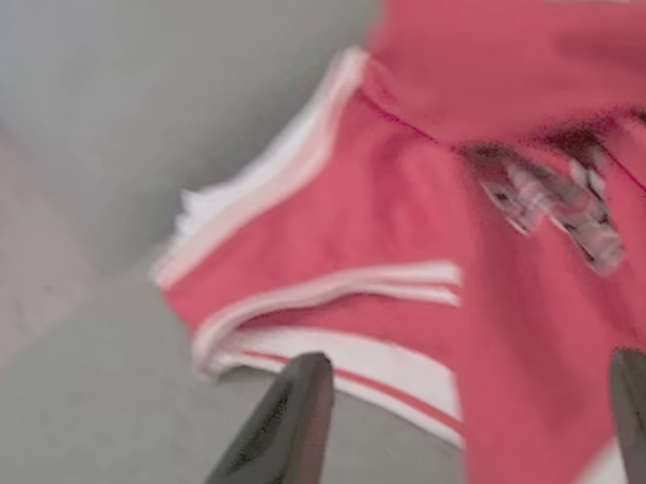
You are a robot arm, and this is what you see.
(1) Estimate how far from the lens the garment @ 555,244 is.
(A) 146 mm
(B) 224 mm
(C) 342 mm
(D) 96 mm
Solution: B
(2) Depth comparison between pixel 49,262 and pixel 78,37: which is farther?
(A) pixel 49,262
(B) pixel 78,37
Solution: A
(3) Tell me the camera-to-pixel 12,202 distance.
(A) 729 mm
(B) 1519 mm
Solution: B
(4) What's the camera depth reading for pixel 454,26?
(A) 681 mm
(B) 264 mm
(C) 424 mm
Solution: B
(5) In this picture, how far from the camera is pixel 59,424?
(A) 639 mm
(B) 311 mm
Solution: B
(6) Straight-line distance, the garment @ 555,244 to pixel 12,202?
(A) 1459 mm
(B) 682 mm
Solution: A
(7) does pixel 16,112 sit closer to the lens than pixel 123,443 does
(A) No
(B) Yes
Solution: A
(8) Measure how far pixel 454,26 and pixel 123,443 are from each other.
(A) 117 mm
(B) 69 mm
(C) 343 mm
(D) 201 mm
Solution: D
